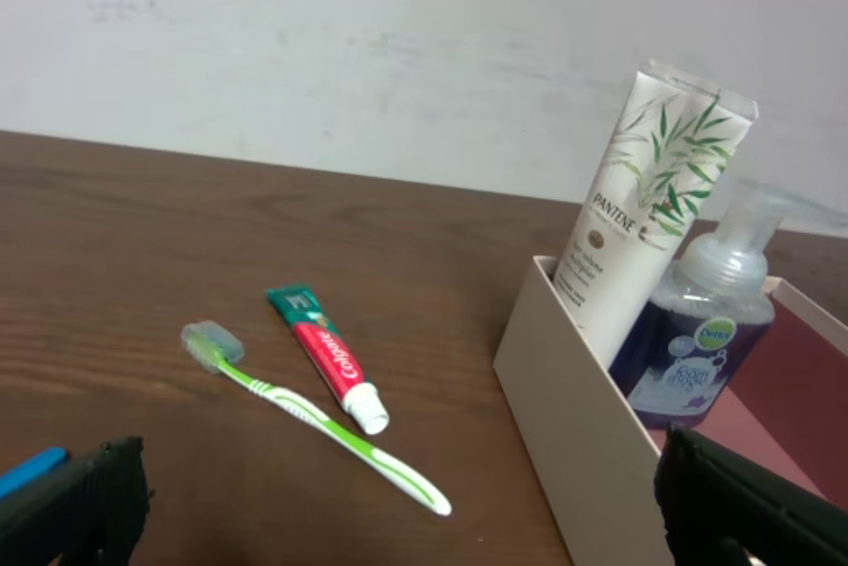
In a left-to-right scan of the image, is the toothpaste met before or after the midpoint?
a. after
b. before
b.
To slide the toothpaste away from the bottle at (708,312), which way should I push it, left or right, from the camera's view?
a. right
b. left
b.
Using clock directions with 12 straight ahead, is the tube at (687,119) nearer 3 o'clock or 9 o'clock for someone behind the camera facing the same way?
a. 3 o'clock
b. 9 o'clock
a.
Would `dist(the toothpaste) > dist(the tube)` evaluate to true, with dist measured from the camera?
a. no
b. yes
b.
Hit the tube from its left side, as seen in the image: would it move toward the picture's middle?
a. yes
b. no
b.
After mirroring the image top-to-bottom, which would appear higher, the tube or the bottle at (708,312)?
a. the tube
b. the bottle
b.
